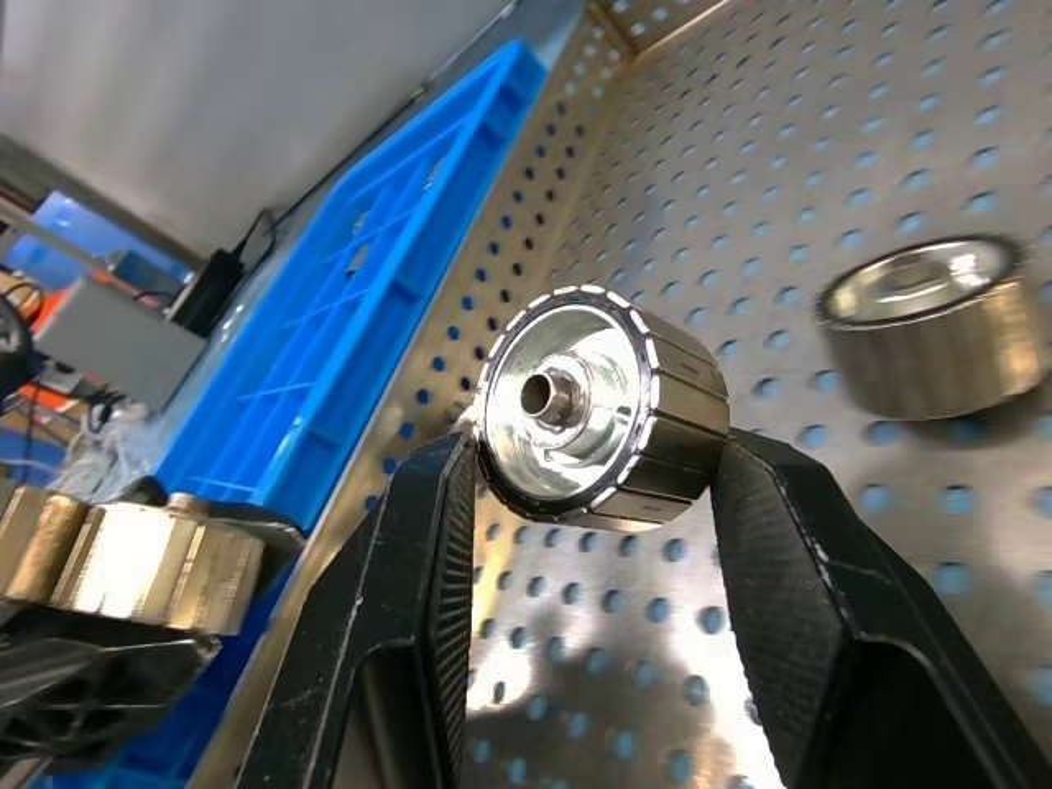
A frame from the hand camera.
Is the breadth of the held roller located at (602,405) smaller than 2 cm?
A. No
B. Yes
A
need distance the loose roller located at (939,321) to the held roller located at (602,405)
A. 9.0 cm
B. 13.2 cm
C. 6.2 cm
C
